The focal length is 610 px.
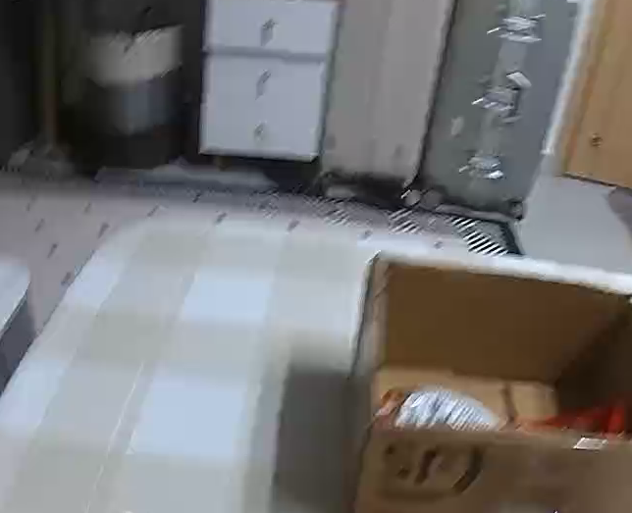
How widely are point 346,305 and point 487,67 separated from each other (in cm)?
129.0

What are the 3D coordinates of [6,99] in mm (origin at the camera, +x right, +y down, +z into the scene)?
(-1075, -565, 1849)

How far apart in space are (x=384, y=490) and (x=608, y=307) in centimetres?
24.0

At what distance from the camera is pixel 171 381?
1.593 ft

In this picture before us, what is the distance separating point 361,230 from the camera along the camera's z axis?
1.682 m

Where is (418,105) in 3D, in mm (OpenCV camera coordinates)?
(288, -450, 1736)

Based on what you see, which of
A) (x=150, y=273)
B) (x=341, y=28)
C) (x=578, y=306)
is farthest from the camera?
(x=341, y=28)

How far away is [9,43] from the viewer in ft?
5.845

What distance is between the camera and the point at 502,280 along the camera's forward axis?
447mm

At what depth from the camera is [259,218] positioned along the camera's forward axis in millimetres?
1696

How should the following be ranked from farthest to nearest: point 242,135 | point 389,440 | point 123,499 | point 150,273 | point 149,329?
point 242,135
point 150,273
point 149,329
point 123,499
point 389,440

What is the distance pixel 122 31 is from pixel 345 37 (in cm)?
80.5

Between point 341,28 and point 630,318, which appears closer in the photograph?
point 630,318

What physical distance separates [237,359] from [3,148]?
1796 millimetres

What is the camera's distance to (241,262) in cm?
64.9

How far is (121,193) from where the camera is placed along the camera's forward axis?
1791mm

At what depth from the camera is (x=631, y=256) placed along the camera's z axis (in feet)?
5.804

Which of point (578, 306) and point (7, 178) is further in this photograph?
point (7, 178)

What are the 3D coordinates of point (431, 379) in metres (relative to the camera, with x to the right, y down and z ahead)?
(0.096, 0.102, 0.492)

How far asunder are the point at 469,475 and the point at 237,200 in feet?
4.973

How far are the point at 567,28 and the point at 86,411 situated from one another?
1.625 meters

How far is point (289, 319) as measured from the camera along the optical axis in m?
0.569

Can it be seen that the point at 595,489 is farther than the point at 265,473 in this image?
No
